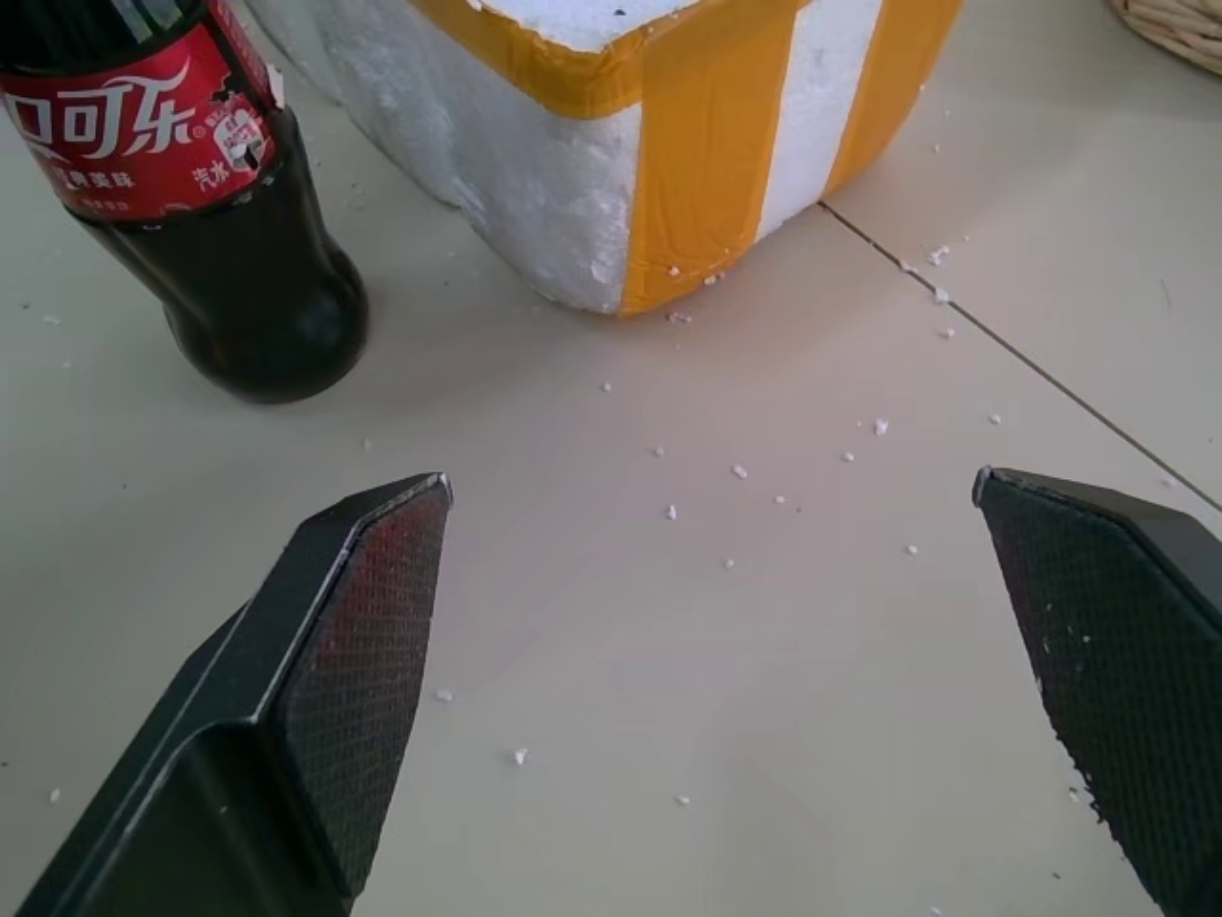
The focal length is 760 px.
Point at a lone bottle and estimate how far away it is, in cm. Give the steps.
Location: (199, 211)
Edges: (95, 238), (291, 113)
Apparent span = √((291 - 95)² + (238 - 113)²) = 232 px
Real span ≈ 5.3 cm
Depth = focal length · real span / apparent span = 760 · 5.3 / 232 = 17.4 cm
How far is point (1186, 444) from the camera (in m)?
0.23
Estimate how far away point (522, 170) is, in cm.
19.0
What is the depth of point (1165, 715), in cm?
6.5
